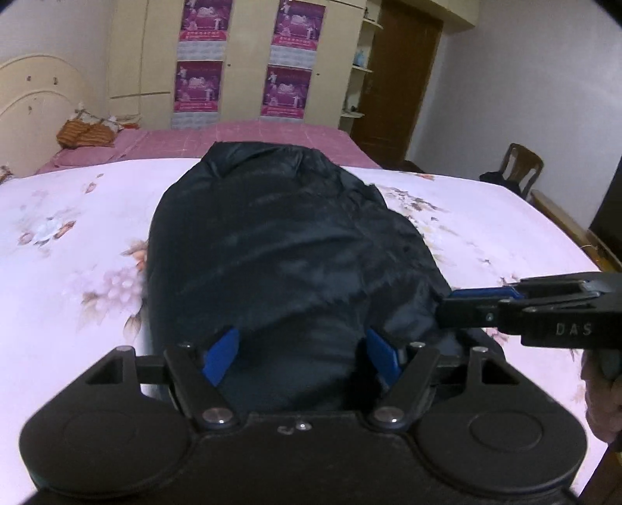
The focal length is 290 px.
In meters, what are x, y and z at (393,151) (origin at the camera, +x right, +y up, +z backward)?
(0.930, 1.324, -2.996)

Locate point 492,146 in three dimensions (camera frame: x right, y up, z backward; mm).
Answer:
(1676, 1133, -2130)

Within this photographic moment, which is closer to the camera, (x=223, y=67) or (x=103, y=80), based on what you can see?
(x=103, y=80)

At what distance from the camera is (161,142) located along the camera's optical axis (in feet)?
4.151

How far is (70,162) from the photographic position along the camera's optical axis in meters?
0.914

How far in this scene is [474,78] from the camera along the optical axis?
208.1cm

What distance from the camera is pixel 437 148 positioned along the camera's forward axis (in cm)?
283.4

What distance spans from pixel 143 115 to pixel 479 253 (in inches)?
89.73

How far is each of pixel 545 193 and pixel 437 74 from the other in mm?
1824

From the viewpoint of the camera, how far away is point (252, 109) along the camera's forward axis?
6.491 feet

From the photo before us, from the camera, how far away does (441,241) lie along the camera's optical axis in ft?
1.410

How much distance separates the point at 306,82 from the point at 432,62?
1.608 m

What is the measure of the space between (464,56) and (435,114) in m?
0.807

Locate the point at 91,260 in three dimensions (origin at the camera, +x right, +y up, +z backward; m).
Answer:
(-0.255, 0.011, -0.270)

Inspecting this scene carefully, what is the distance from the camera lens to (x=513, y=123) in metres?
1.833

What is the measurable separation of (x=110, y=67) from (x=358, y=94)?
2191mm

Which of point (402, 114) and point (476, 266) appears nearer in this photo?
point (476, 266)

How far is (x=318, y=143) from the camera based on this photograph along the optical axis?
1.519 meters

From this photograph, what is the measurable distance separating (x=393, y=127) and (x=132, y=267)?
3.153 m

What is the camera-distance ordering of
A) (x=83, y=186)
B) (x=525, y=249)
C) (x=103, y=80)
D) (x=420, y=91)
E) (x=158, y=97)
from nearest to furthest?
1. (x=83, y=186)
2. (x=525, y=249)
3. (x=103, y=80)
4. (x=158, y=97)
5. (x=420, y=91)

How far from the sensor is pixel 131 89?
152.8cm

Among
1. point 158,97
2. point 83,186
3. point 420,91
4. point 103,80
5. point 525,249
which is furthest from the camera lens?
point 420,91
